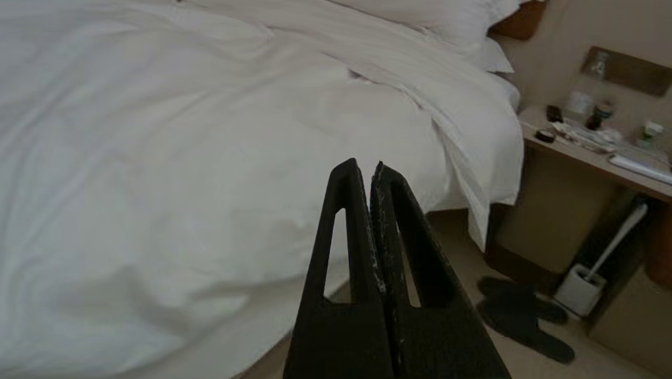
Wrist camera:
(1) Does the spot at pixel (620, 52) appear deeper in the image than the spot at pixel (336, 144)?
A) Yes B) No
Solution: A) Yes
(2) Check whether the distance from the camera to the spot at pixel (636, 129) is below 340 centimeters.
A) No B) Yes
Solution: B) Yes
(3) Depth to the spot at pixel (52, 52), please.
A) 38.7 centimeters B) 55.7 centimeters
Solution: B) 55.7 centimeters
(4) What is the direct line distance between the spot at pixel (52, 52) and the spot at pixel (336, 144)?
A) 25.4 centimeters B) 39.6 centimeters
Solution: B) 39.6 centimeters
